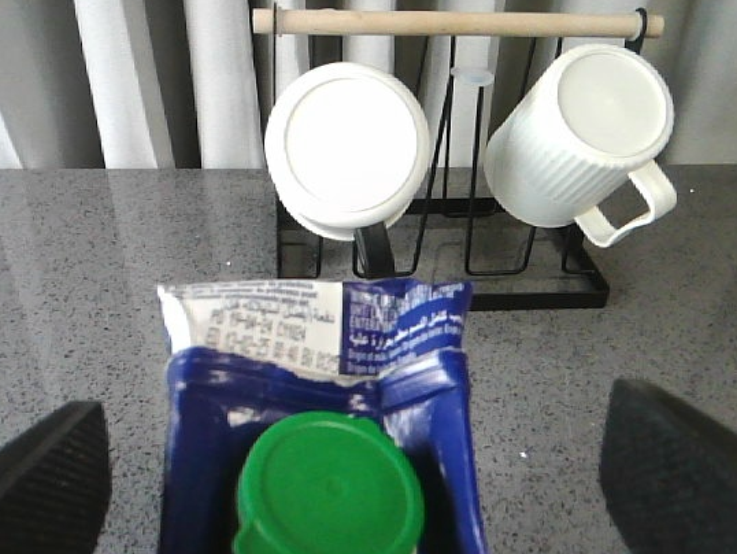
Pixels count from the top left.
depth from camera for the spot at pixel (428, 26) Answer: Estimated at 39.2 centimeters.
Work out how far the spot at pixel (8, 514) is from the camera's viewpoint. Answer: I'd estimate 7.4 centimeters.
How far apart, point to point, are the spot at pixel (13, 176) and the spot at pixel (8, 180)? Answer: It's about 0.8 centimeters.
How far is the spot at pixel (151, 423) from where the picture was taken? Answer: It's roughly 36.8 centimeters from the lens.
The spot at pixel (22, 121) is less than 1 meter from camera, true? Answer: yes
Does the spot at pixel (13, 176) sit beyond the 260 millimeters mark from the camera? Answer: yes
